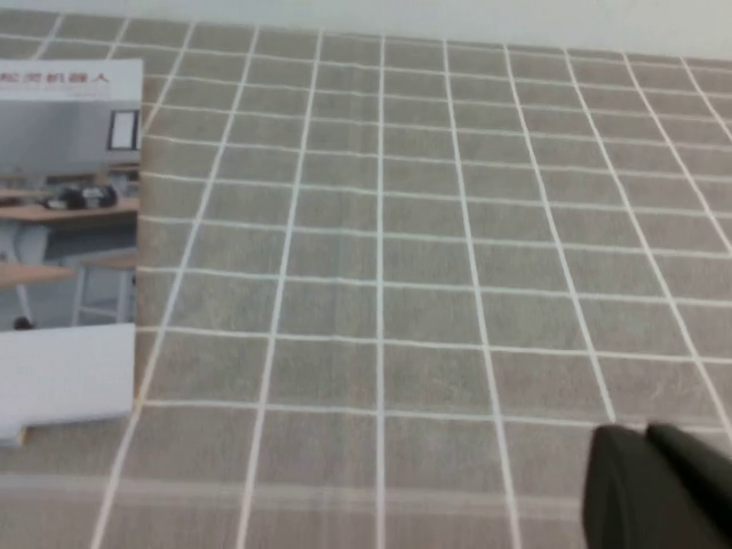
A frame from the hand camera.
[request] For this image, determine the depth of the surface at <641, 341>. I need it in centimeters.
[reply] 33.7 centimeters
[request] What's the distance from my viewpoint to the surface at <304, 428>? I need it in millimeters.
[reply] 282 millimeters
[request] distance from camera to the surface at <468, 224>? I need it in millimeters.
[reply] 392 millimeters
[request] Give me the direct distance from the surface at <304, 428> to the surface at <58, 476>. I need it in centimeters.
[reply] 9.2 centimeters
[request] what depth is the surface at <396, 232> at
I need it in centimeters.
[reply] 38.1 centimeters
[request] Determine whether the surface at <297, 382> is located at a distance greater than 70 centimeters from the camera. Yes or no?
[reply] no
